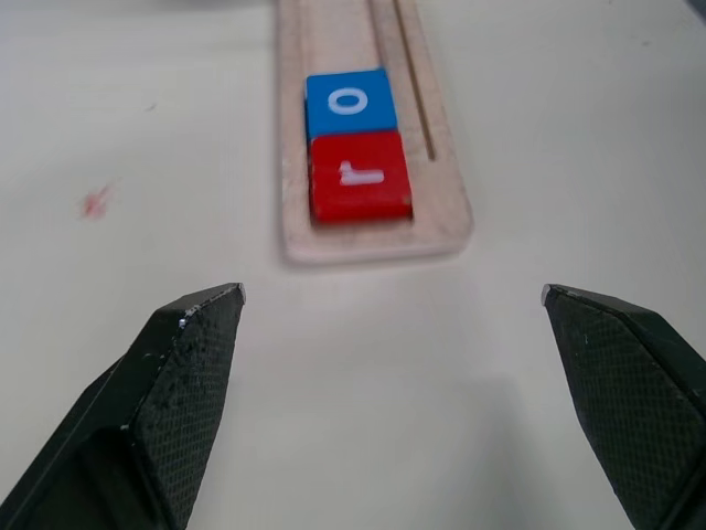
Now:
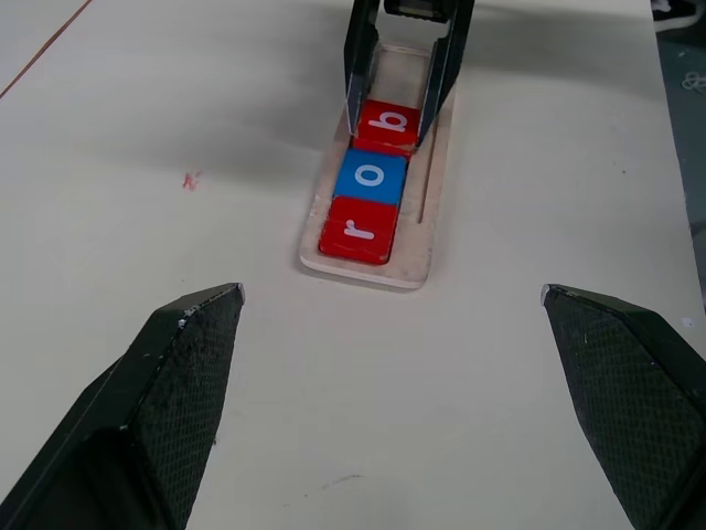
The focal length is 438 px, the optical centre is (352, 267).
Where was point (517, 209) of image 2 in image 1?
[544, 112]
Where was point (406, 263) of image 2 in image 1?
[439, 216]
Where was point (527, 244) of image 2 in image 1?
[575, 152]
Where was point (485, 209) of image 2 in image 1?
[506, 122]
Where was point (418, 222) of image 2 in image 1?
[432, 160]
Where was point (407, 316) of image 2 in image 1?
[467, 288]
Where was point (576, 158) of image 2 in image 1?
[583, 38]
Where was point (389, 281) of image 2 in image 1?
[423, 248]
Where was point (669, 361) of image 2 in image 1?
on the gripper
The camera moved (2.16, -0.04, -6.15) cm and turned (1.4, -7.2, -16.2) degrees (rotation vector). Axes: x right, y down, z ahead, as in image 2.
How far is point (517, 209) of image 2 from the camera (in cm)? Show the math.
In image 1: (544, 112)
Lens distortion: small
With the camera's turn undone = (544, 112) rotated by (-1.4, 7.2, 16.2) degrees = (649, 184)
Parallax in x = 649 − 517 = 132 px
Pixels from centre = 649 − 352 = 297 px
Depth = (focal length × move right − pixels from centre × move ahead) / parallax = (438 × 2.16 − 297 × (-6.15)) / 132 = (946.08 − (-1826.55)) / 132 = 2772.63 / 132 = 21.0 cm
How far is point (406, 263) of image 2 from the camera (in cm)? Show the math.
In image 1: (439, 216)
Lens distortion: small
With the camera's turn undone = (439, 216) rotated by (-1.4, 7.2, 16.2) degrees = (507, 260)
Parallax in x = 507 − 406 = 101 px
Pixels from centre = 507 − 352 = 155 px
Depth = (focal length × move right − pixels from centre × move ahead) / parallax = (438 × 2.16 − 155 × (-6.15)) / 101 = (946.08 − (-953.25)) / 101 = 1899.33 / 101 = 18.8 cm
